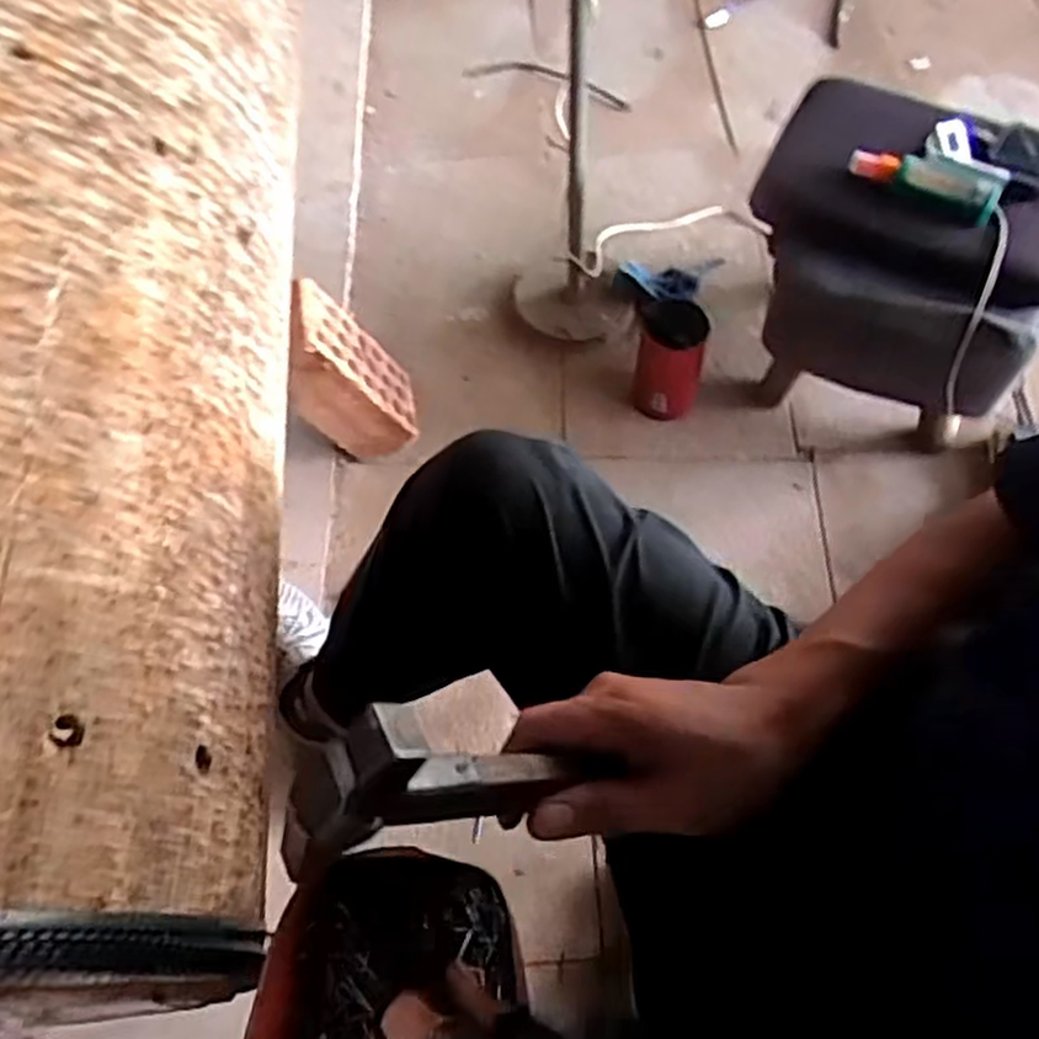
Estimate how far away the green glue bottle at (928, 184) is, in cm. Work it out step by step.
Edges: (856, 150), (997, 206)
True span ≈ 16.5 cm
Span in the image = √((997 − 856)² + (206 − 150)²) = 152 px
Focal length ≈ 890 px
Depth = focal length × true span ÷ span in the image = 890 × 16.5 ÷ 152 = 96.6 cm
